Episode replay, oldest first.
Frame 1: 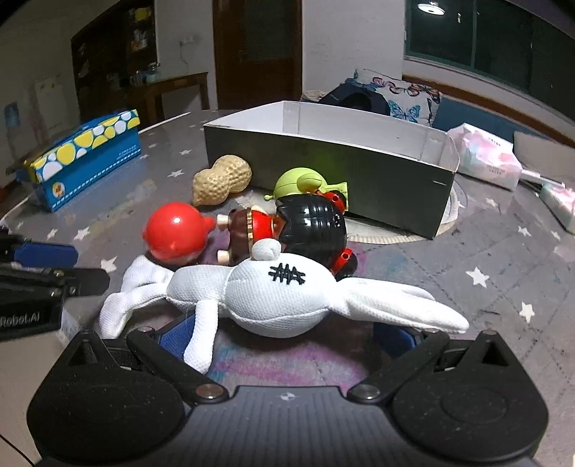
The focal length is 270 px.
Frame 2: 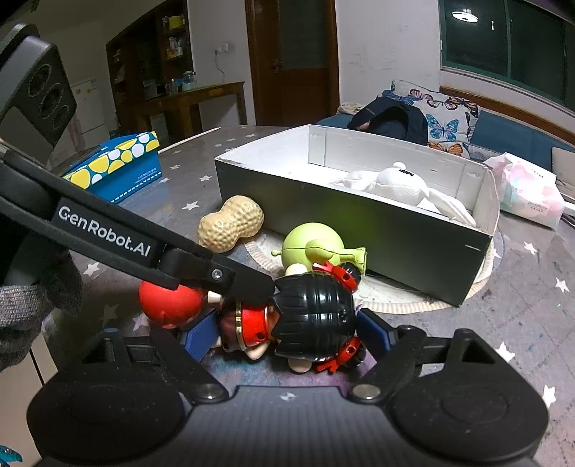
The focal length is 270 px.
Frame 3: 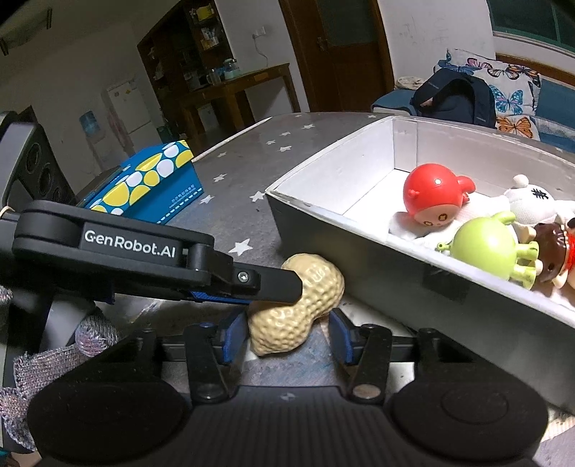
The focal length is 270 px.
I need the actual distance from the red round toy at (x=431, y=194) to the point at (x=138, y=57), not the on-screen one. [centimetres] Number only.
509.7

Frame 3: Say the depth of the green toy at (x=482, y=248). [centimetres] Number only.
13.0

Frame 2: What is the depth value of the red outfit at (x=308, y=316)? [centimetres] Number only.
12.4

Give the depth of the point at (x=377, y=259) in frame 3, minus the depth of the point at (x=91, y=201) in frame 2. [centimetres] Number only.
6.8

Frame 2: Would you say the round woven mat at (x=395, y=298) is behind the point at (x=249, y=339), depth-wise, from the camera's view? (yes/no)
yes

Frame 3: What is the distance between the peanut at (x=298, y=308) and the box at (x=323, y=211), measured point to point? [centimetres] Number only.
5.7

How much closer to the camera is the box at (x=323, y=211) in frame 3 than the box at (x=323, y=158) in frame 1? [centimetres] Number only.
8.6

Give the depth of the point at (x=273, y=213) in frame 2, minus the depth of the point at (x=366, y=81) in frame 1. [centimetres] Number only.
-122.6

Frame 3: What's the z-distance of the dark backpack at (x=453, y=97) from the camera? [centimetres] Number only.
88.0

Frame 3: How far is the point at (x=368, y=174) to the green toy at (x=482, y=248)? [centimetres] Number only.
16.3

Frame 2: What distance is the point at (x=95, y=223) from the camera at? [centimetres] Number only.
6.9

